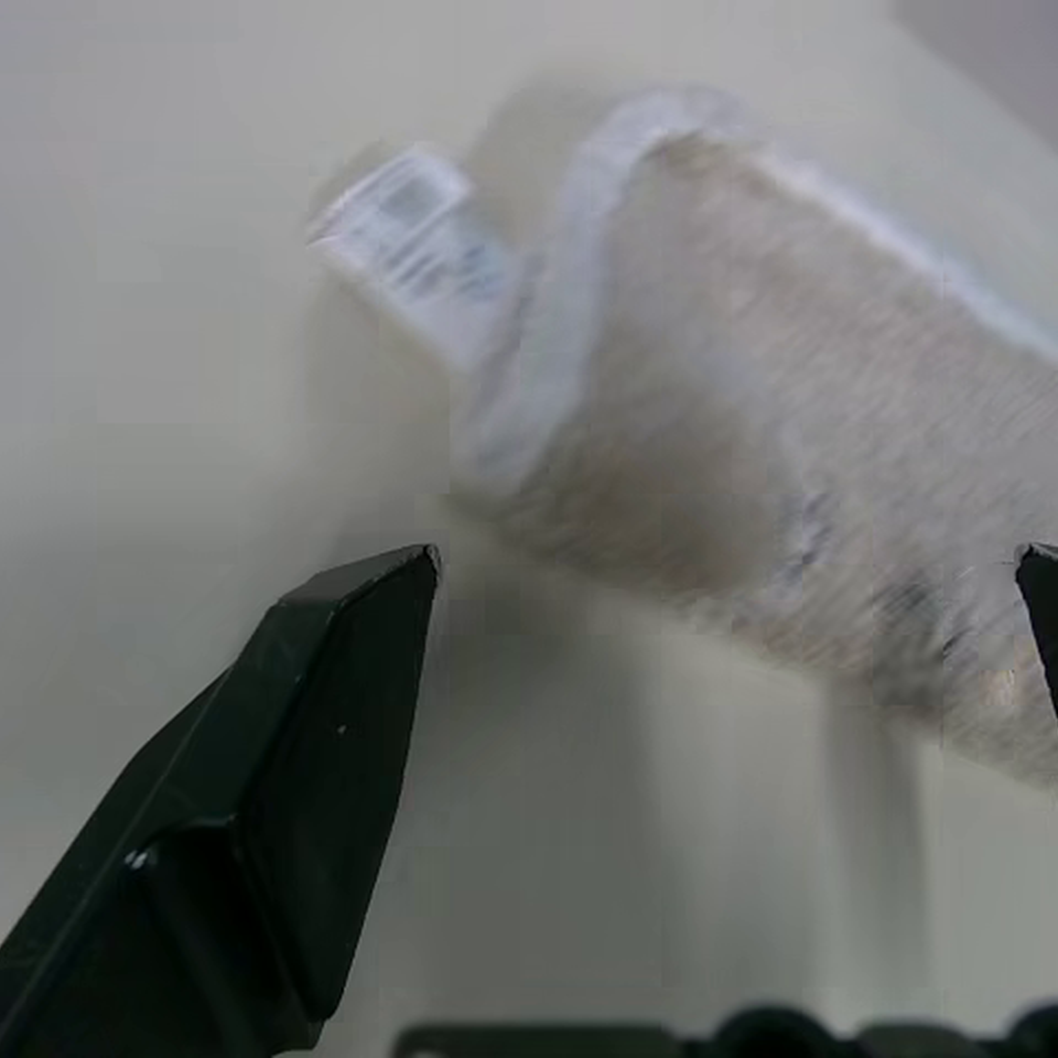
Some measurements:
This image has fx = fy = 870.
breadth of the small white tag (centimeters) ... 3.0
